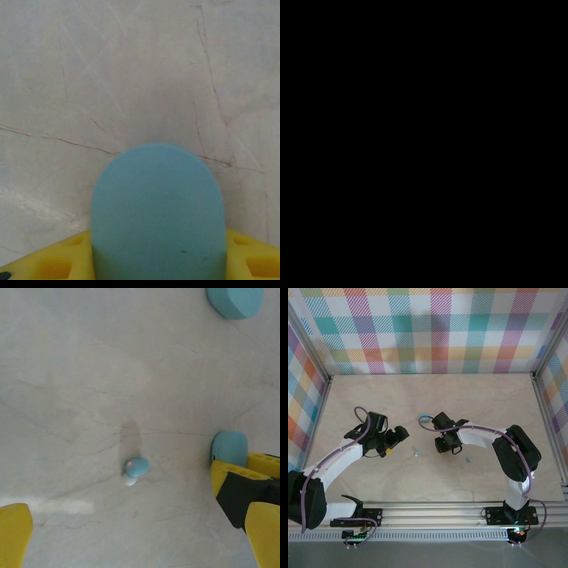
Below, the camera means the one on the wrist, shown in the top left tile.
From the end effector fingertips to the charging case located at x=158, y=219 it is 2.4 centimeters.
